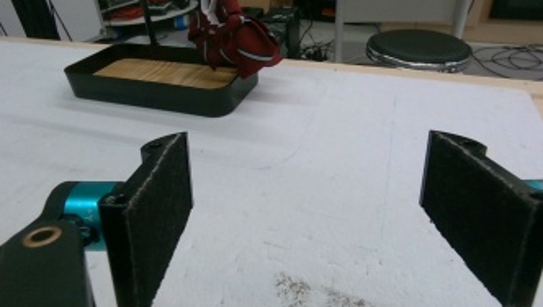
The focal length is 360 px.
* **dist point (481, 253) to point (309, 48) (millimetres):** 2346
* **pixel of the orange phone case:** Not in view.
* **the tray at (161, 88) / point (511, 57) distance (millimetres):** 2415
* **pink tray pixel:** Not in view.
